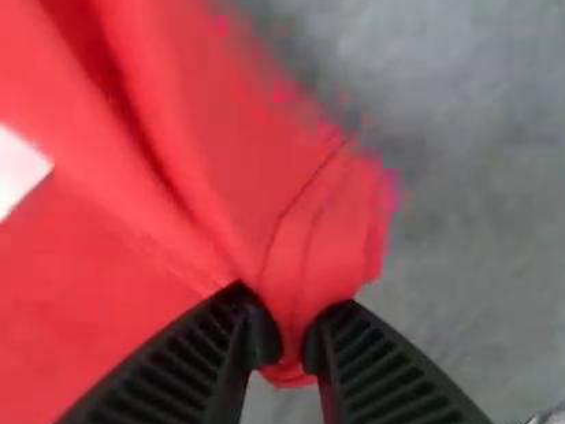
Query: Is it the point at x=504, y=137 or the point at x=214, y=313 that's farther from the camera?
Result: Probably the point at x=504, y=137.
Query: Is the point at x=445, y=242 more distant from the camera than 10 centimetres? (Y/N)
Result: Y
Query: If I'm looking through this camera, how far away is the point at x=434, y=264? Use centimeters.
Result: Approximately 23.1 centimetres.
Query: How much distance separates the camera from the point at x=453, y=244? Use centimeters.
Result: I'd estimate 23.1 centimetres.
